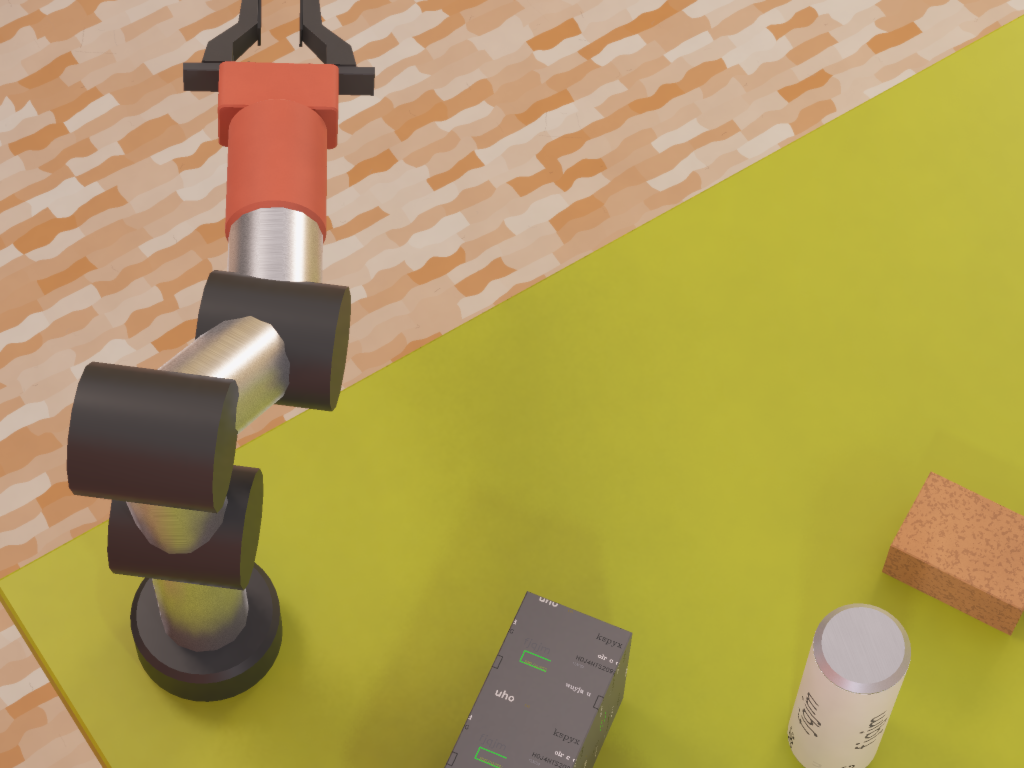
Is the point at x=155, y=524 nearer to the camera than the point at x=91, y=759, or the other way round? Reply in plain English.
The point at x=155, y=524 sits closer.
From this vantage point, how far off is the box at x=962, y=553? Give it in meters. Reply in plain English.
Depth: 1.56 metres.
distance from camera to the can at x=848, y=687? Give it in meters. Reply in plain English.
It's roughly 1.41 metres from the lens.
